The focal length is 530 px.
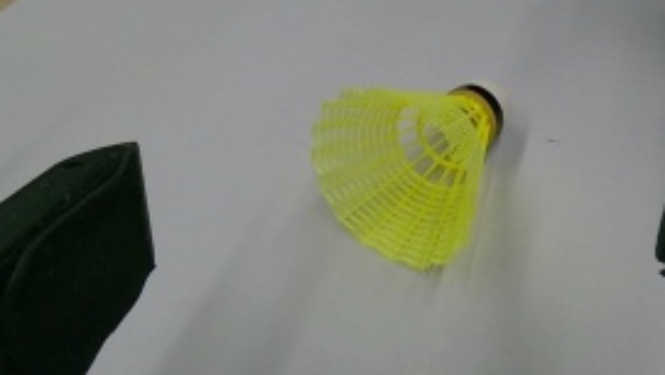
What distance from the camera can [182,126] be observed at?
0.861ft

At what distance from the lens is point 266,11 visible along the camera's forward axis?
12.85 inches

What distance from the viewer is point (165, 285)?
0.660 feet

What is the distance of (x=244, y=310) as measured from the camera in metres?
0.188

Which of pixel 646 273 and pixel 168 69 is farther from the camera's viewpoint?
pixel 168 69

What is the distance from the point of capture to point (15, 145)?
0.275 metres

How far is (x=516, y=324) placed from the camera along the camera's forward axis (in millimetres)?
166

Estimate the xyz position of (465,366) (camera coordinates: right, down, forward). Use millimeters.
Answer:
(40, 54, 160)

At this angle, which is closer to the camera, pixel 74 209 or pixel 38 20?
pixel 74 209

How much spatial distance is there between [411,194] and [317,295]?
5.3cm

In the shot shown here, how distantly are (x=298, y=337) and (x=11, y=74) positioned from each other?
0.843ft

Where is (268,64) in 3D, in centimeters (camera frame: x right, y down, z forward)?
(-3.4, -6.6, 28.6)

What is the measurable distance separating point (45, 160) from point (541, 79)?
0.238m

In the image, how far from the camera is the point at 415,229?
0.196m

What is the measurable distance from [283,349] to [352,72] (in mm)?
148

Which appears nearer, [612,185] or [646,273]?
[646,273]

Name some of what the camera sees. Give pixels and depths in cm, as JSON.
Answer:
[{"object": "yellow shuttlecock", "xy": [408, 167], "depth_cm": 21.1}]

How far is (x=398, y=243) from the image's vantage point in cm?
19.3
